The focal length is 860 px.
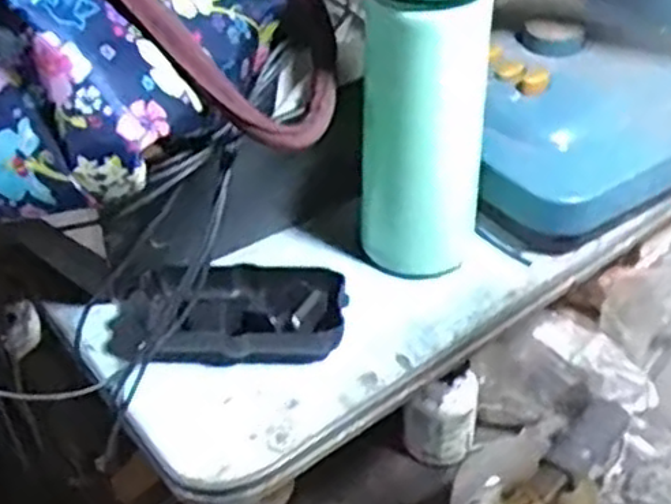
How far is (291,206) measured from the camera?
51.7cm

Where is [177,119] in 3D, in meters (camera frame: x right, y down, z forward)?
(-0.070, -0.059, 0.380)

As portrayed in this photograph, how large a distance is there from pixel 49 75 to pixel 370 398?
219 millimetres

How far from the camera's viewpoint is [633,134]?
518 millimetres

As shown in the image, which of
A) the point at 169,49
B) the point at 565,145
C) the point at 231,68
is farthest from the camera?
the point at 565,145

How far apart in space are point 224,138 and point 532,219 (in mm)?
191

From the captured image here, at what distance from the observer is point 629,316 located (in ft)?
2.016

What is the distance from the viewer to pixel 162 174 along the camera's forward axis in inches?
15.68

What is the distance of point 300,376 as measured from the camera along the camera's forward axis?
0.444 metres

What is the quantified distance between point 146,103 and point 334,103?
0.116 meters

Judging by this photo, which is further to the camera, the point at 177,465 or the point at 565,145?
the point at 565,145

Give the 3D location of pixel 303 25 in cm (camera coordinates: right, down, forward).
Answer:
(-1.7, -12.1, 45.6)

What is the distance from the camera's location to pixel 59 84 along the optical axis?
34.7cm

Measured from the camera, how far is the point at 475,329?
471 millimetres

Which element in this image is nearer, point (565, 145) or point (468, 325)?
point (468, 325)

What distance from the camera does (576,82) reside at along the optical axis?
0.538m

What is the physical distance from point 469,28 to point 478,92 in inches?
1.69

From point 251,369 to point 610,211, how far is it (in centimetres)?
23.0

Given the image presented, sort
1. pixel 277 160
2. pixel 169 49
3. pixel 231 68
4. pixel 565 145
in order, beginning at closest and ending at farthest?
1. pixel 169 49
2. pixel 231 68
3. pixel 277 160
4. pixel 565 145

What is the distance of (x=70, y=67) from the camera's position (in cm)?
34.9

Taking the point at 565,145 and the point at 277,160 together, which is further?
the point at 565,145

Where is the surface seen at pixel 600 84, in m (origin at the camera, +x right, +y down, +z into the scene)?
(0.166, -0.105, 0.539)

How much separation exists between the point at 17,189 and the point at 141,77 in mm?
72
